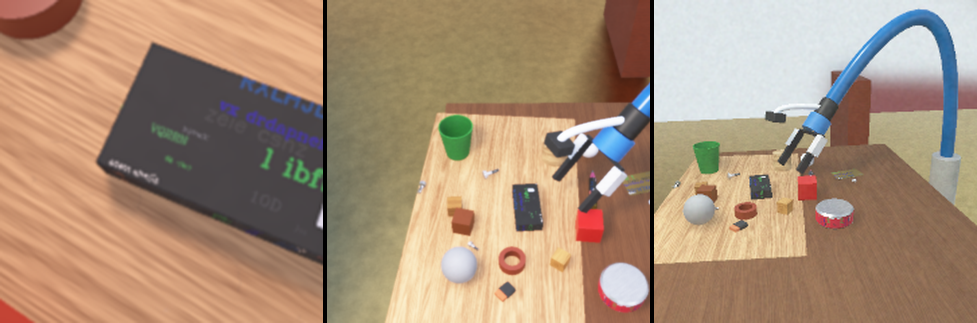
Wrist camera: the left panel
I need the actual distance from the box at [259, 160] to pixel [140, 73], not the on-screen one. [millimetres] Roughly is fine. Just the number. 58
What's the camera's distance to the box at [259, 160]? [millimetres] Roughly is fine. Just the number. 165
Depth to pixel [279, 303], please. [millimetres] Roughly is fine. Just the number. 176
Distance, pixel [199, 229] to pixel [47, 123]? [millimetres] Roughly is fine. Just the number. 82
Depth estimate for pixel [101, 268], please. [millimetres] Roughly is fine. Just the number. 183
